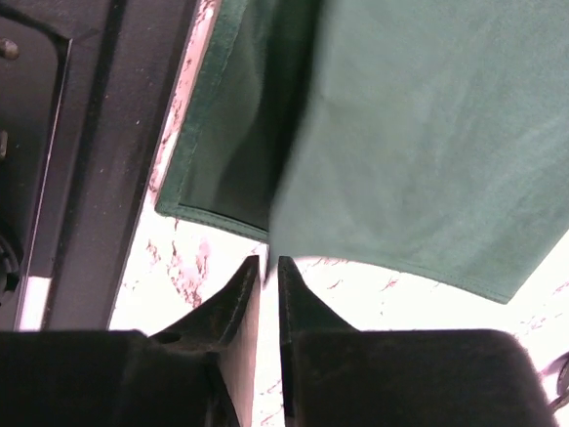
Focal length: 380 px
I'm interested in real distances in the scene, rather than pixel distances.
Point <16, 246> and point <455, 255> are 9 inches apart.
Point <180, 292> and point <494, 293> differ in depth, and the closer of them is point <180, 292>.
In this image, the depth of point <357, 218> is roughly 8 inches.
Measured from the camera, the farther of point <430, 150> and point <455, 255> is point <455, 255>.
